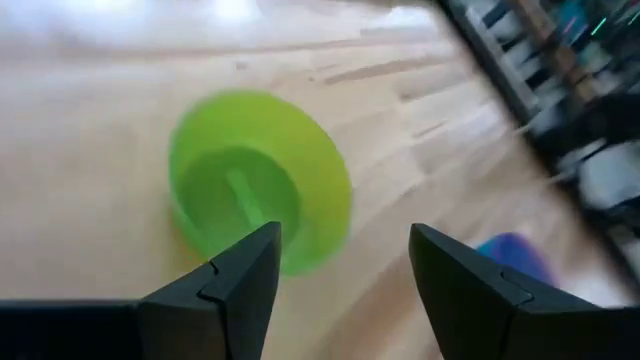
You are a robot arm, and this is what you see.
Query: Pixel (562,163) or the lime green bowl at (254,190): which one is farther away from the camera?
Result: pixel (562,163)
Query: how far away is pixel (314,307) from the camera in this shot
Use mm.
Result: roughly 224 mm
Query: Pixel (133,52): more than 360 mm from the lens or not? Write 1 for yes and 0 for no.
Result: 0
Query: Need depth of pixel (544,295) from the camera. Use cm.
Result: roughly 6.1 cm
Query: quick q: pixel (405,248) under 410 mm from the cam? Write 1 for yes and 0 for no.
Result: 1
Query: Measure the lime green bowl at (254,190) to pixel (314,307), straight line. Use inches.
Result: roughly 3.6 in
